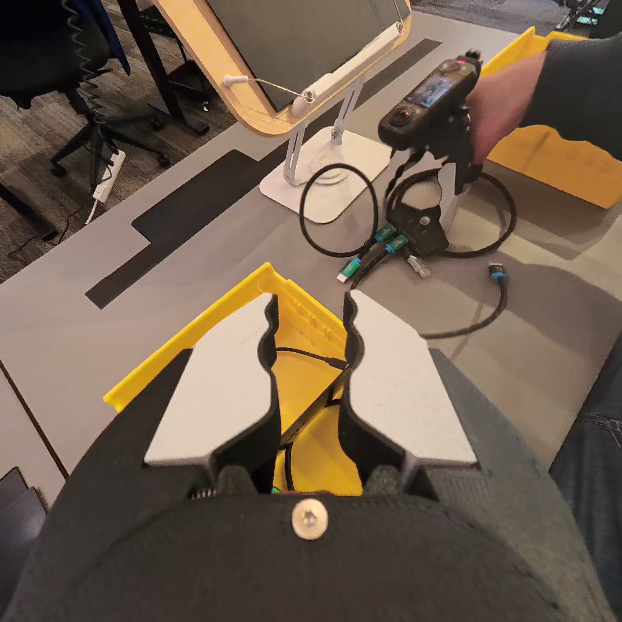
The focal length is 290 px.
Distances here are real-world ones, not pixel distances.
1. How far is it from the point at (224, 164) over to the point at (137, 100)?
217.8 centimetres
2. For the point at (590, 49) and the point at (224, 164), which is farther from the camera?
the point at (224, 164)
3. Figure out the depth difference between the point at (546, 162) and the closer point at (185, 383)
38.1 centimetres
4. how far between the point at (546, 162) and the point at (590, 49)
20.1 centimetres
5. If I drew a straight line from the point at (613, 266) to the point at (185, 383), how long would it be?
56.6 centimetres
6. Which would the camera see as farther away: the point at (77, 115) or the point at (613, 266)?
the point at (77, 115)
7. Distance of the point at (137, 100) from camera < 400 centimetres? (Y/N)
Y
